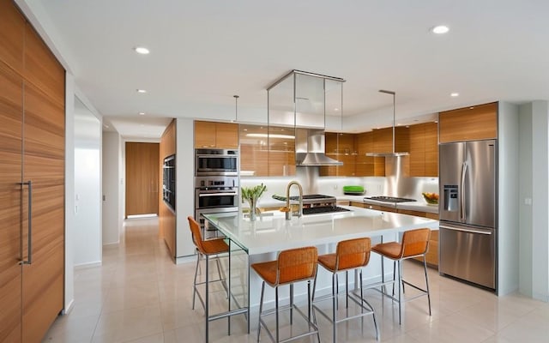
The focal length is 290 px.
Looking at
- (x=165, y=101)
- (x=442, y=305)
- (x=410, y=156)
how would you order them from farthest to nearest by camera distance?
(x=410, y=156)
(x=165, y=101)
(x=442, y=305)

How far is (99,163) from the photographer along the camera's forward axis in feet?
15.4

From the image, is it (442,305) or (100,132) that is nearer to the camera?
(442,305)

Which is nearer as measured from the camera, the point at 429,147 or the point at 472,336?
the point at 472,336

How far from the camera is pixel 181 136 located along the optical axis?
4.74 m

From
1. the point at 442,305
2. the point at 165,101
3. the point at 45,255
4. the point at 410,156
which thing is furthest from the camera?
the point at 410,156

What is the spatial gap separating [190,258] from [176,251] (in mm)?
282

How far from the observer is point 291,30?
6.82ft

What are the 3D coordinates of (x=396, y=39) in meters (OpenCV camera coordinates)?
(0.92, -1.00, 2.19)

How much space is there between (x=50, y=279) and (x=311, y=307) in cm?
237

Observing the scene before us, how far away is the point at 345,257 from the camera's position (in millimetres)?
2545

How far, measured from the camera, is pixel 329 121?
5.73 meters

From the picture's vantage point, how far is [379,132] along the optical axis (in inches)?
232

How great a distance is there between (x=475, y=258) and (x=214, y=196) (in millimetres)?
3909

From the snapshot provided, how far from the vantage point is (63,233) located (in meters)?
2.81

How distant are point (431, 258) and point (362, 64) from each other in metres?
3.38

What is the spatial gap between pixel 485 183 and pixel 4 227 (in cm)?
483

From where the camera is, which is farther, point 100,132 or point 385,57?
point 100,132

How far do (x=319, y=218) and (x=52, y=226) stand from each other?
2636 mm

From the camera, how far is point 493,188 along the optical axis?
3729 mm

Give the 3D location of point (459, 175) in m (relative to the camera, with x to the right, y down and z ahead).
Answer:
(2.59, 0.05, 4.07)

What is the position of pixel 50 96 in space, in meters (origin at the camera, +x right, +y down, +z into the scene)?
(-1.89, -0.63, 2.46)

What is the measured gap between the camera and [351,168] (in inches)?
251
